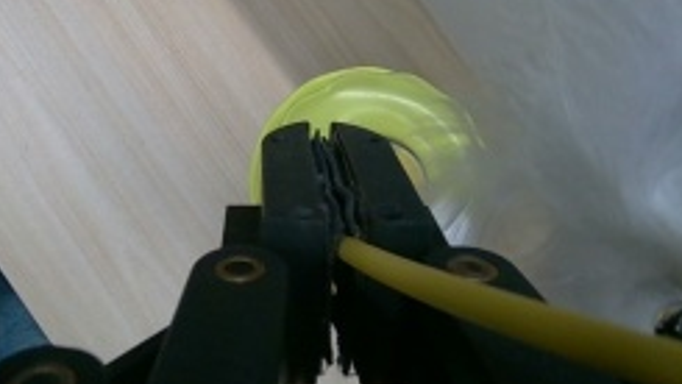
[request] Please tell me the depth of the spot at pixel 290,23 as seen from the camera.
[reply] about 32.5 cm
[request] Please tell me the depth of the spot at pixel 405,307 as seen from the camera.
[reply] about 8.2 cm
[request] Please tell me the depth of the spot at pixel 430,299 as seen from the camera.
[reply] about 7.3 cm
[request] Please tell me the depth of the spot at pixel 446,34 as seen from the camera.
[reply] about 32.7 cm
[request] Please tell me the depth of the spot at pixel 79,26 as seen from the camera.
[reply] about 31.3 cm
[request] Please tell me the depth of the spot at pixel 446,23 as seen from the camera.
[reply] about 31.7 cm
